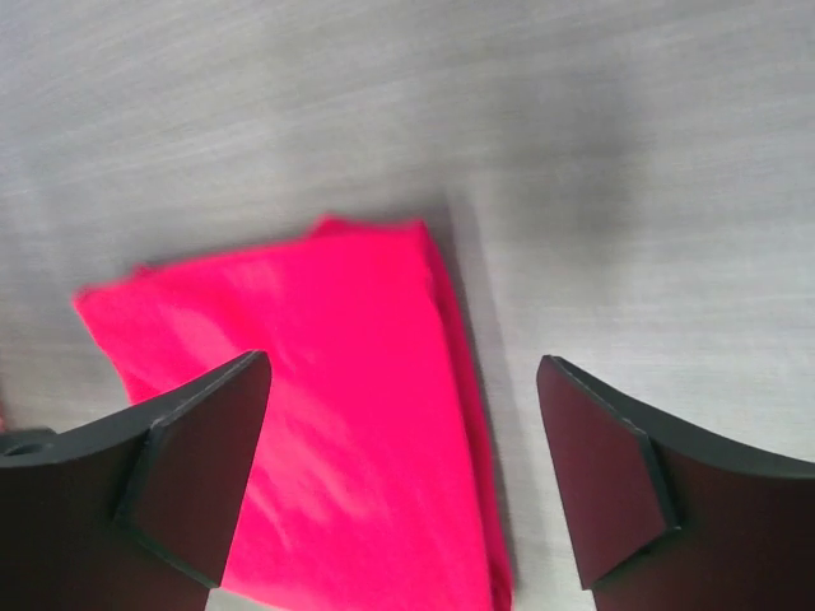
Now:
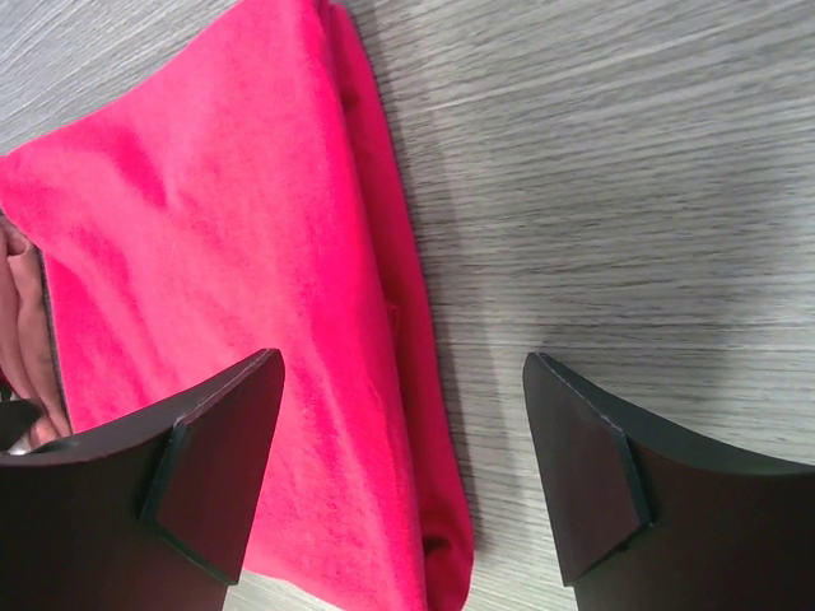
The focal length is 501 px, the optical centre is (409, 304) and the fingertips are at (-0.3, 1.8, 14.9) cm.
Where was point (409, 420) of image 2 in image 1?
[481, 507]
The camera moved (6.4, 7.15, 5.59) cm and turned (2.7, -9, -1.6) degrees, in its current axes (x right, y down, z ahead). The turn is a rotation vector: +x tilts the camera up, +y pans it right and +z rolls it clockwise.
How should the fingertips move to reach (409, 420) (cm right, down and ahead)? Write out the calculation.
Same point in image 1: (481, 507)
Lens distortion: small
With the camera's turn undone = (481, 507) rotated by (-2.7, 9, 1.6) degrees = (560, 546)
Disparity in x = 560 − 409 = 151 px
Pixels from centre = 560 − 409 = 151 px
Depth = (focal length × move right − pixels from centre × move ahead) / disparity = (501 × 6.4 − 151 × 5.59) / 151 = (3206.4 − 844.09) / 151 = 2362.31 / 151 = 15.6 cm
Right of the camera = (x − centre x) × depth / focal length = (409 − 409) × 15.6 / 501 = 0.0 cm
Down from the camera = (y − centre y) × depth / focal length = (420 − 304) × 15.6 / 501 = 3.6 cm
Offset = (right, down, depth) − fingertips = (0.0, 3.6, 15.6) − (-0.3, 1.8, 14.9) = (0.3, 1.8, 0.7) cm
Between the fingers? maybe
